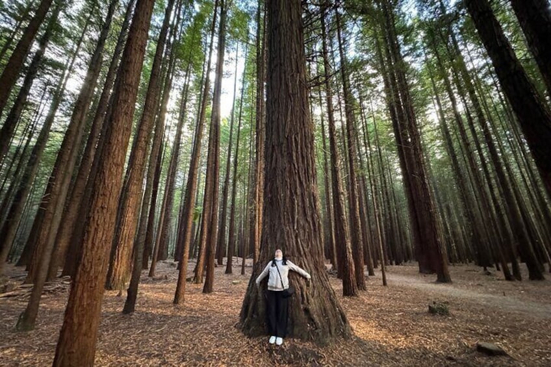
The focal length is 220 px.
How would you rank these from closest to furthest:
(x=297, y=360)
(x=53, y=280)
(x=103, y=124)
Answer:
1. (x=297, y=360)
2. (x=53, y=280)
3. (x=103, y=124)

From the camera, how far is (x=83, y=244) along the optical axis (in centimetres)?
233

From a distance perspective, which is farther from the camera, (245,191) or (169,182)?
(245,191)

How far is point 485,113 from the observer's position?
1329 centimetres

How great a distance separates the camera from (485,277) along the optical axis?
34.5 feet

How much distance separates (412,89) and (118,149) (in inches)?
555

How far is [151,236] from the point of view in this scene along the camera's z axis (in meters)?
11.1

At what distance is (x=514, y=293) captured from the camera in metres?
7.19

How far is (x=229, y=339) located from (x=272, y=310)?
84cm

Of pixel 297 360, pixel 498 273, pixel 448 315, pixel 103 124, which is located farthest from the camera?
pixel 498 273

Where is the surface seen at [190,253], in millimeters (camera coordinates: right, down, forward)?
(-9645, 7982, 24859)

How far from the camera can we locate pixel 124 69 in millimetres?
2889

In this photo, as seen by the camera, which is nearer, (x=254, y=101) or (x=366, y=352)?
(x=366, y=352)

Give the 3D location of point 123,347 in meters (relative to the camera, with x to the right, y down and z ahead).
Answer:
(-2.23, 2.39, 3.20)

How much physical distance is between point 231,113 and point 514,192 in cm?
1560

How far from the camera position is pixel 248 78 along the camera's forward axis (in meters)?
14.4

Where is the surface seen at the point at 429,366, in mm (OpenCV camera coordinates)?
(2008, 2385, 2855)

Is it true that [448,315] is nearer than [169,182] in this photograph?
Yes

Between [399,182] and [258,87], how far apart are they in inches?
1209

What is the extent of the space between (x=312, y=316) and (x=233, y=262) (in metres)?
18.0

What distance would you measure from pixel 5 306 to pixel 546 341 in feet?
35.6

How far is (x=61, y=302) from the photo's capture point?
226 inches

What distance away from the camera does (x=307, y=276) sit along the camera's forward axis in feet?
11.2
